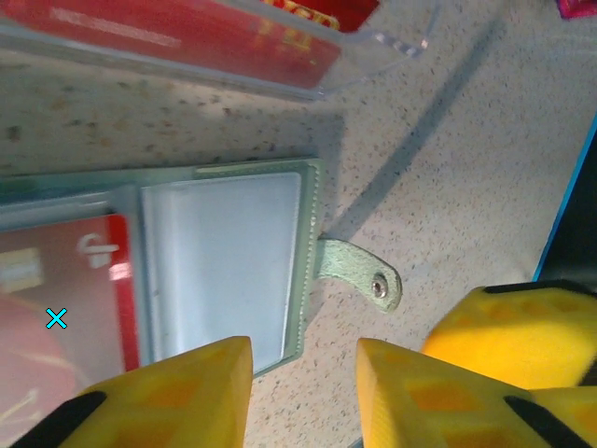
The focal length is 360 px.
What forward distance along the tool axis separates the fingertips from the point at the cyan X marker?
7mm
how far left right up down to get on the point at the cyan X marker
Left 67mm, up 5mm
